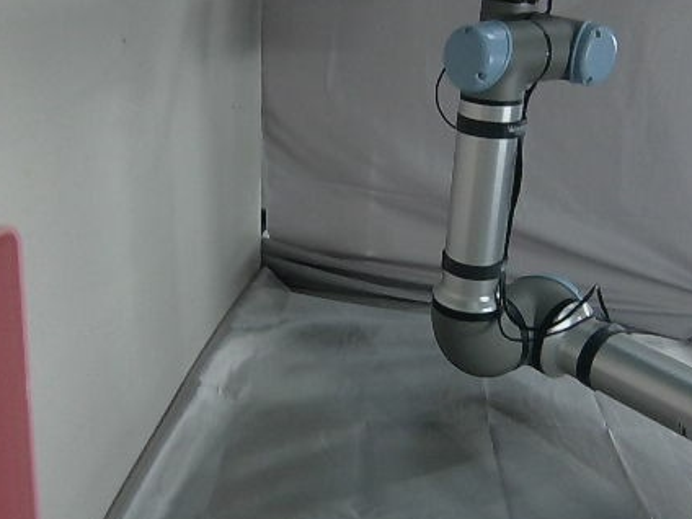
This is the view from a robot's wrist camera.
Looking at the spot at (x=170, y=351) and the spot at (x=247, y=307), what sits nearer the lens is the spot at (x=170, y=351).
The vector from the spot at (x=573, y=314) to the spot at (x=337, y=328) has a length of four hundred sixty-four millimetres.
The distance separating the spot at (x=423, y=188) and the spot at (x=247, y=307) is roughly four hundred millimetres.
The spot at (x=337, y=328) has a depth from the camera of one thousand three hundred forty-one millimetres.
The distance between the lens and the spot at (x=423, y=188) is one thousand four hundred twenty-nine millimetres.
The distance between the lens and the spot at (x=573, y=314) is one thousand thirteen millimetres.
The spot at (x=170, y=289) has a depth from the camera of nine hundred ninety-nine millimetres.
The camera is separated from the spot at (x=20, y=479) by four hundred sixty-five millimetres.
